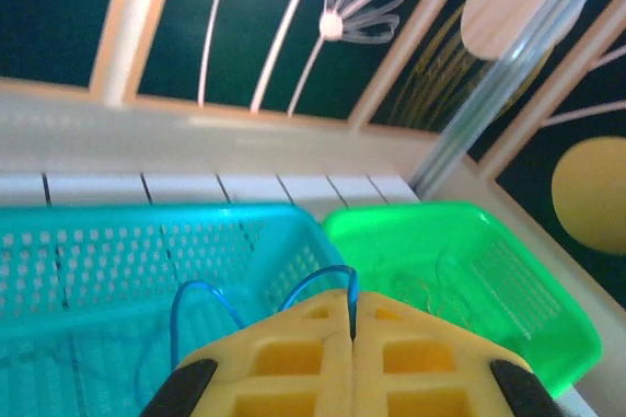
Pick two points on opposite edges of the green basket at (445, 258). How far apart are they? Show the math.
Physical span ~ 36.7 cm
Edges: (351, 209), (601, 350)
Apparent span = sqrt((601 - 351)**2 + (350 - 209)**2) = 287 px
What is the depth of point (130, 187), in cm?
49.7
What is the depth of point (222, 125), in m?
0.536
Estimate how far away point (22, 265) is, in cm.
30.9
